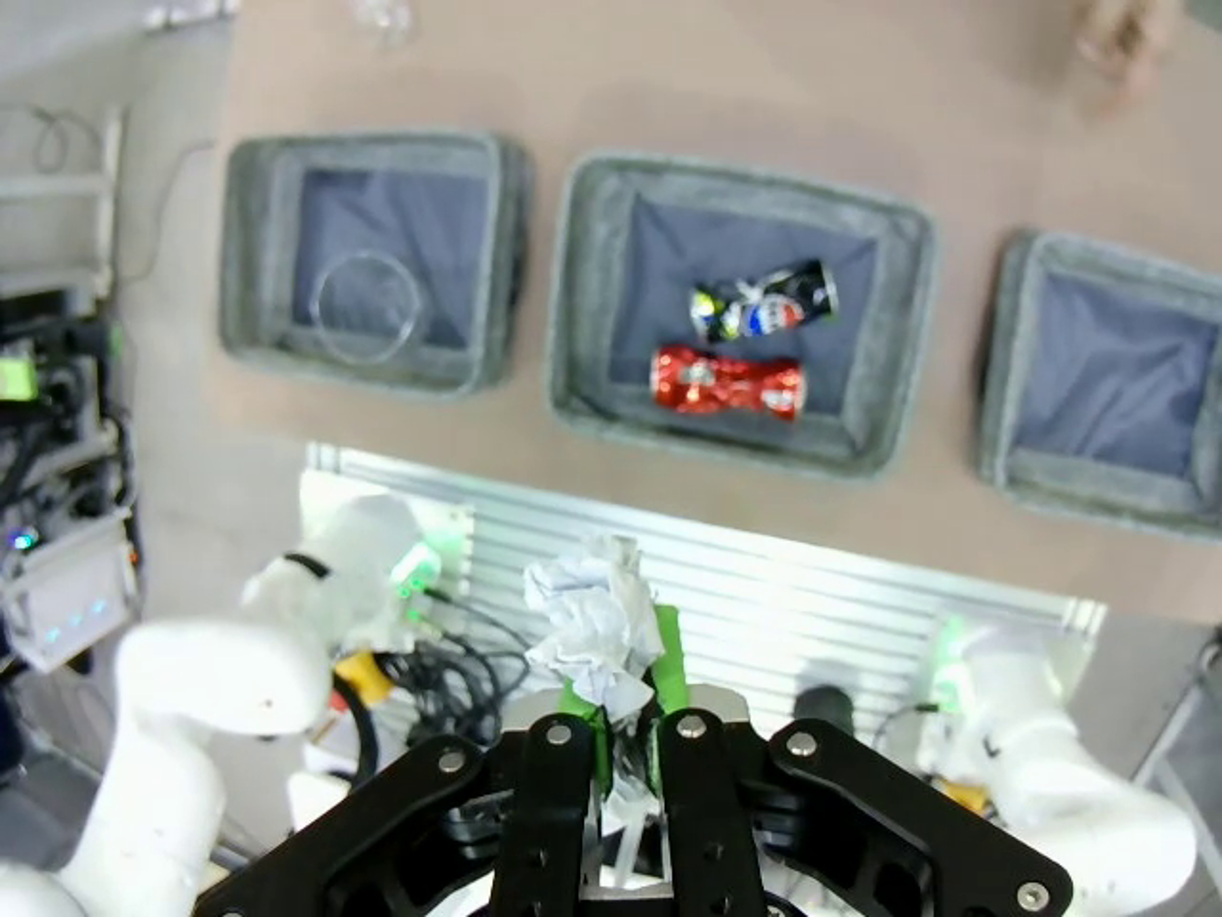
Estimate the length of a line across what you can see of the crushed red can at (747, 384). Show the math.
True span ~ 12.2 cm
Edge pixels: (652, 376), (804, 390)
Span in pixels = sqrt((804 - 652)**2 + (390 - 376)**2) = 153 px
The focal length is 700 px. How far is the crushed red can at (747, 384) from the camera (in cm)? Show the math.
Depth = focal length * true span / span in pixels = 700 * 12.2 / 153 = 55.8 cm
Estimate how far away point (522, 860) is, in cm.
8.0
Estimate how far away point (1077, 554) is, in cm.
56.9
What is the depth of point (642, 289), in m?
0.581
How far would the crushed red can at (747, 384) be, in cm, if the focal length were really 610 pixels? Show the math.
Depth = focal length * true span / span in pixels = 610 * 12.2 / 153 = 48.6 cm
